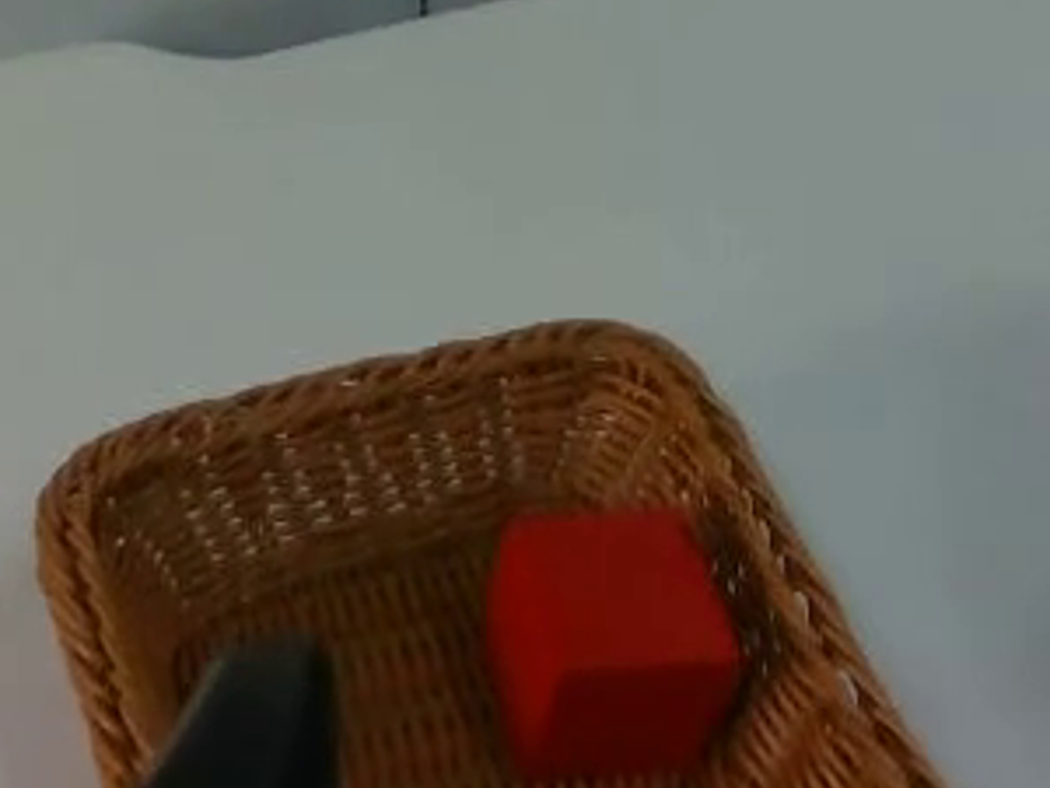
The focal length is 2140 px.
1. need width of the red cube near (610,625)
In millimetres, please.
about 65 mm
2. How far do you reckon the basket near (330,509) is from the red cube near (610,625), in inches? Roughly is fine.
about 4 in
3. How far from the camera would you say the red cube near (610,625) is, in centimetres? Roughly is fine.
about 53 cm
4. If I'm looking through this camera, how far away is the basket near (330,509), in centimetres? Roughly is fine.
about 60 cm
